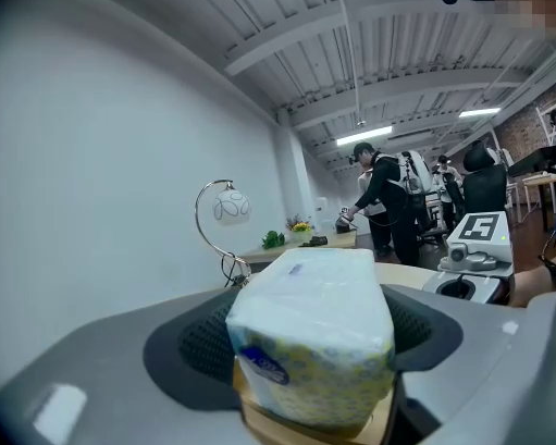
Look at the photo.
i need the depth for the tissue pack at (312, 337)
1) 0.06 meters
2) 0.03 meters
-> 1)
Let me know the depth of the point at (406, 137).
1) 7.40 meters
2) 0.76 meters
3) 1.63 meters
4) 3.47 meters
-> 4)
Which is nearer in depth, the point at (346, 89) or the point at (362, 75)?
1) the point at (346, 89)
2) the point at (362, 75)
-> 2)
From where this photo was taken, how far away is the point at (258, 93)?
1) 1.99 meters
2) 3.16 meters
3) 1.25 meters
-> 1)
